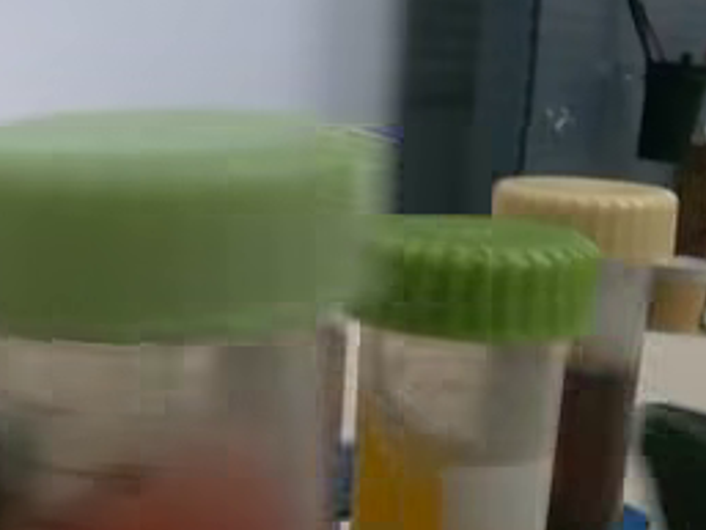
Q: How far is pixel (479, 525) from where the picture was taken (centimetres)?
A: 15.1
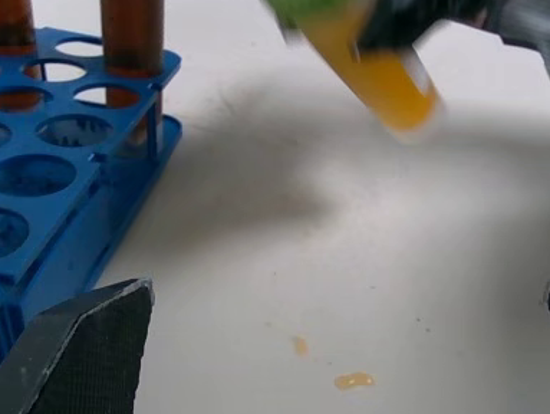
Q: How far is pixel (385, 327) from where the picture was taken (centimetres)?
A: 21.7
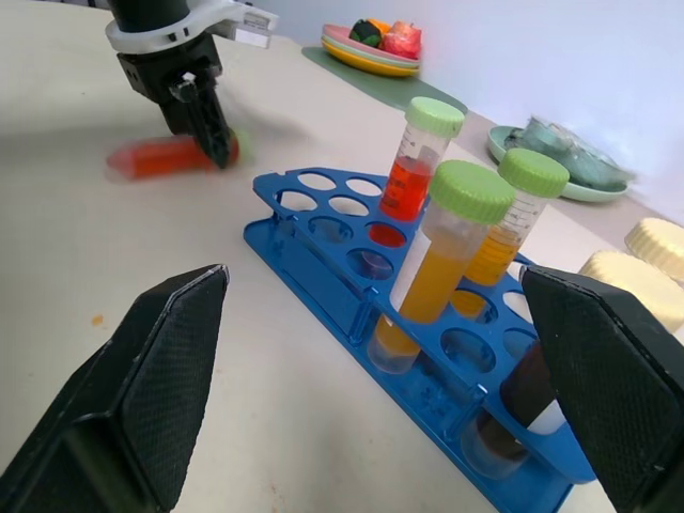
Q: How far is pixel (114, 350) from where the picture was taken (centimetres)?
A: 6.3
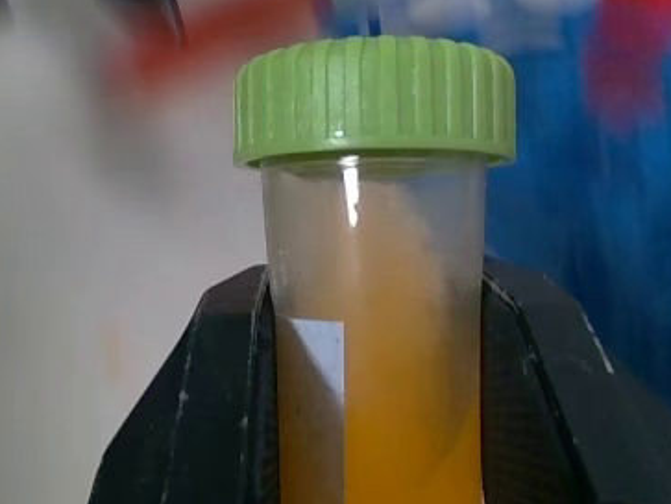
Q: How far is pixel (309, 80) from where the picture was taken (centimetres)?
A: 7.6
